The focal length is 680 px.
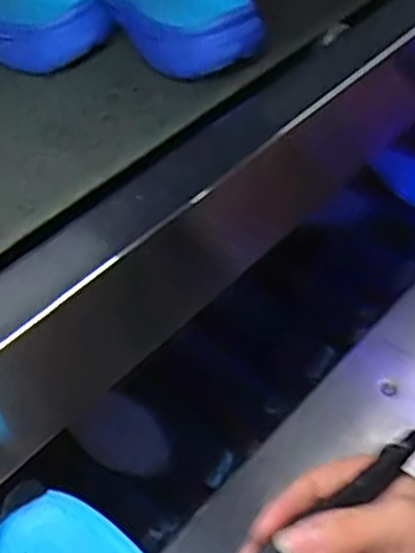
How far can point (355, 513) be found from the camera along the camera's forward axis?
0.999 feet

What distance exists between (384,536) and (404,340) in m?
0.567

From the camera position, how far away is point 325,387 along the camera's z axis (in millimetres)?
777

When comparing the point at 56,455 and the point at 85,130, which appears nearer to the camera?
the point at 85,130

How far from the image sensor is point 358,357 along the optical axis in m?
0.806

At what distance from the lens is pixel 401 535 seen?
302 mm

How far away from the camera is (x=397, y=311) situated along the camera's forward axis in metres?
0.863

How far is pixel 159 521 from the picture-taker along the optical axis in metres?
0.731

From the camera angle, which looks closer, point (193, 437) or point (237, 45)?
point (237, 45)

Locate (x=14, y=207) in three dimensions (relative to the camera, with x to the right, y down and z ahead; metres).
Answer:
(-0.114, -0.041, 0.396)

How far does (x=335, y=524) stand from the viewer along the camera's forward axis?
0.994ft

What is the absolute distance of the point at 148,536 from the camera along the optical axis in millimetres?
715

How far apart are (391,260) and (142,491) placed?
470 millimetres

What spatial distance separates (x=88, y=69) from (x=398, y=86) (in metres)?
0.555

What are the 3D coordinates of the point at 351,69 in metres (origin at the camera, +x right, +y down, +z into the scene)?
(0.196, -0.283, 0.934)

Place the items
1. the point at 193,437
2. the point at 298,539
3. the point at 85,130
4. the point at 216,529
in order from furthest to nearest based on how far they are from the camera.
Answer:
the point at 193,437 → the point at 216,529 → the point at 85,130 → the point at 298,539

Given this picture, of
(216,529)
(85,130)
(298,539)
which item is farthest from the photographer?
(216,529)

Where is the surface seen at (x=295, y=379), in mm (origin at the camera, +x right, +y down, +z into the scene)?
(112, 131, 888)

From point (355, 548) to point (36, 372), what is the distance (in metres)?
0.535

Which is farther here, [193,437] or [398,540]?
[193,437]

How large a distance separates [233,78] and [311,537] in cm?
30.6

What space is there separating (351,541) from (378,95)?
79.4 cm

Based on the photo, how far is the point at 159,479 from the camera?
0.771 meters
